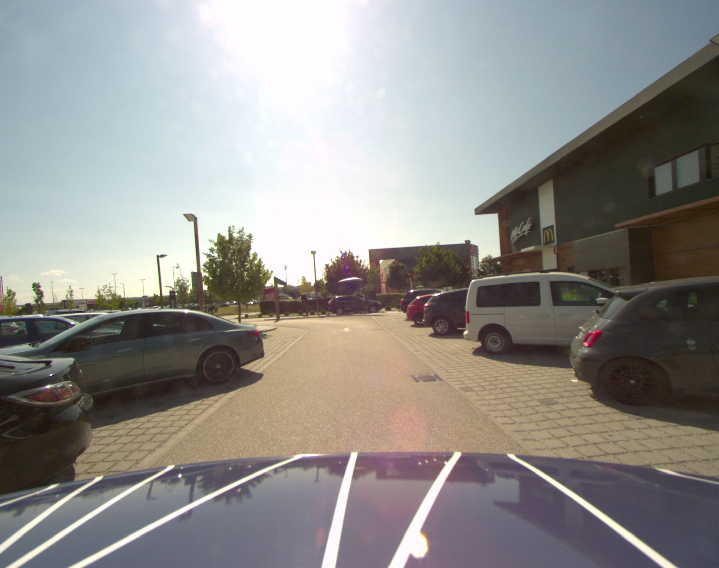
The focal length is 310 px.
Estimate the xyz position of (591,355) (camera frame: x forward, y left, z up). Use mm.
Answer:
(3925, -2965, -918)

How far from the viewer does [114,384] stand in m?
4.49

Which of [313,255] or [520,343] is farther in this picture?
[313,255]

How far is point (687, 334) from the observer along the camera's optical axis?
348 cm

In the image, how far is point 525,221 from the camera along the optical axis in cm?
2559

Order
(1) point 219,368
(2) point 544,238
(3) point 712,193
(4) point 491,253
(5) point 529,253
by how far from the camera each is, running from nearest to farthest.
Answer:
(1) point 219,368 < (3) point 712,193 < (2) point 544,238 < (5) point 529,253 < (4) point 491,253

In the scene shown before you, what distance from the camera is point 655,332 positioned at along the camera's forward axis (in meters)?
3.69

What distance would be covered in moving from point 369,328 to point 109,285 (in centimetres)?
3422

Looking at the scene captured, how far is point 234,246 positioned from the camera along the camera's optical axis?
1521 centimetres

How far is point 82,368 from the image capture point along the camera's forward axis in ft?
13.9

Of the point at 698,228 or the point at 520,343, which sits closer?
the point at 520,343

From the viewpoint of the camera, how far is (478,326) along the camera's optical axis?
7.20 m

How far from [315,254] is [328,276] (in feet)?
16.6

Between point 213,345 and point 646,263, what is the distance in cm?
1913

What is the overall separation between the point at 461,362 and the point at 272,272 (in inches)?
450

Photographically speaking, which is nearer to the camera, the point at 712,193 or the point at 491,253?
the point at 712,193

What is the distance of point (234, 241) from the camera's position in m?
15.2

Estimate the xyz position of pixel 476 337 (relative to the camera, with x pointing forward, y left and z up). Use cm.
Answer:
(715, -273, -127)

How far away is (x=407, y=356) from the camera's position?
818 cm

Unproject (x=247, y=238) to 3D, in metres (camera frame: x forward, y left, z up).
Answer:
(14.97, 5.51, 2.21)

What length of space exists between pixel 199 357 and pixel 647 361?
6447mm

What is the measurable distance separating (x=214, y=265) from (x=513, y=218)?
80.0 feet

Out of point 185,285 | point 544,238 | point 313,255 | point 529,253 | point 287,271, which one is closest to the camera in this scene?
point 544,238
